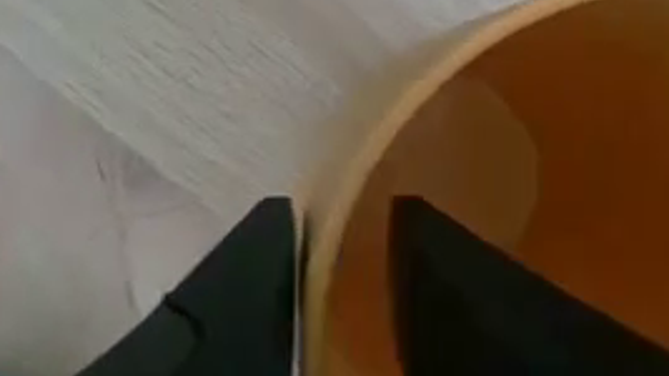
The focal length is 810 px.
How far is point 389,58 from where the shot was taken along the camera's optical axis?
182mm

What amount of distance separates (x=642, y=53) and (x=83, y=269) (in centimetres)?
16.1

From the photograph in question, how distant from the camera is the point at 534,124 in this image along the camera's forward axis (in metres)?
0.171

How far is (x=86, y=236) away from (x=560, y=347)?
0.179 meters

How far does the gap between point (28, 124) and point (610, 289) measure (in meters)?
0.153

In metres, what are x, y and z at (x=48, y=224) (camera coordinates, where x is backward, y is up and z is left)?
(-0.223, -0.010, 0.080)

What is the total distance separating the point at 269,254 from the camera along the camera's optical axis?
8.7cm

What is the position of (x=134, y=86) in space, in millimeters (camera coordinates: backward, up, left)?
(-175, 22, 44)

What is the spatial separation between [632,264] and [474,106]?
0.146ft

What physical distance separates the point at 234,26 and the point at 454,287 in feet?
0.361

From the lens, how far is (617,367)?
0.066 meters

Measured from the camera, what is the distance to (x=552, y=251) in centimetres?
17.4

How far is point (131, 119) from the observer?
176mm

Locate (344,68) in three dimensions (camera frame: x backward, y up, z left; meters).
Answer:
(-0.181, 0.027, -0.002)

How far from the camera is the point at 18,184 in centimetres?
22.0

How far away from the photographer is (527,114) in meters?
0.171

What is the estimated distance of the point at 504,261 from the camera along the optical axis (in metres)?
0.087

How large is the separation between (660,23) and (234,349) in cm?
7.2
